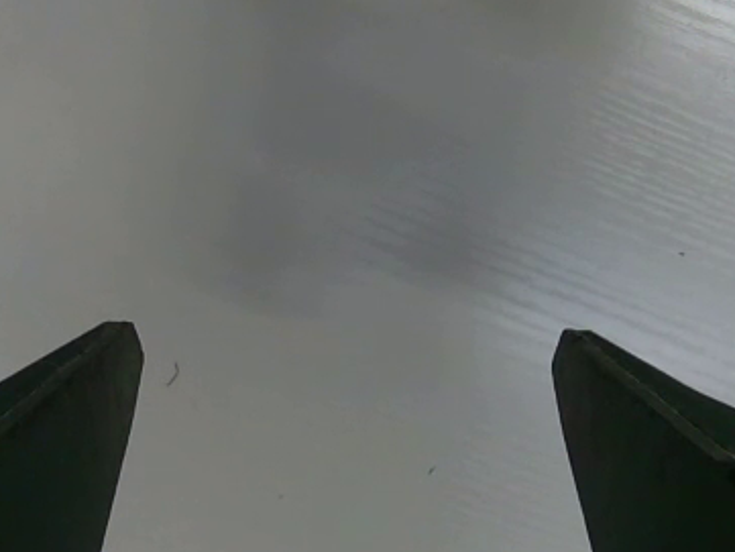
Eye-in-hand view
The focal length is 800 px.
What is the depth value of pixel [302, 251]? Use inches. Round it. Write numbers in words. Nine inches
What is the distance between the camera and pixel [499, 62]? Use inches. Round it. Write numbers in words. Eight inches
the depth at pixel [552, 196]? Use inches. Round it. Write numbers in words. Nine inches
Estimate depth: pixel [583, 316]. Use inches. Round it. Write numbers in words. Nine inches
